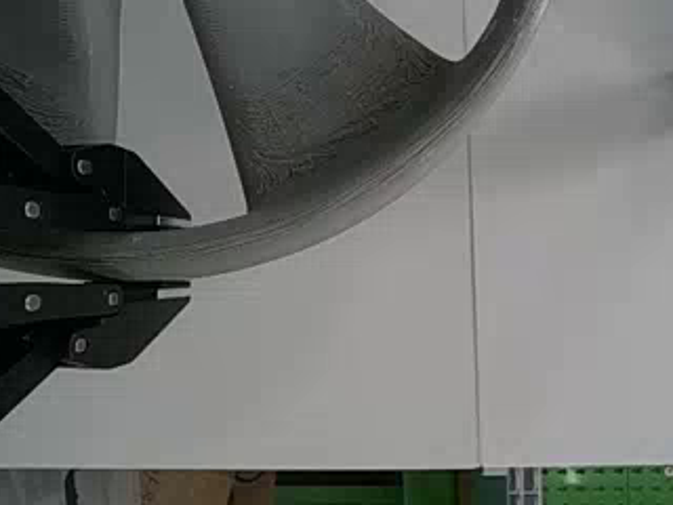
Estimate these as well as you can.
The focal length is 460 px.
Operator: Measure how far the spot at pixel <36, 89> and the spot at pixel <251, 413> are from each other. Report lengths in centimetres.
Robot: ~29.8 cm
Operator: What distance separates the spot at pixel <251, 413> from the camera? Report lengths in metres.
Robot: About 0.380 m from the camera.
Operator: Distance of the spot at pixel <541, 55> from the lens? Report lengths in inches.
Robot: About 13.3 in from the camera.
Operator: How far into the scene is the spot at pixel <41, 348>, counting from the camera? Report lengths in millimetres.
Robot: Its depth is about 109 mm.
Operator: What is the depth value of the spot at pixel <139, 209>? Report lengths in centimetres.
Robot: The depth is 13.2 cm.
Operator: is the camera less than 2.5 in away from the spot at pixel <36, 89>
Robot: nope
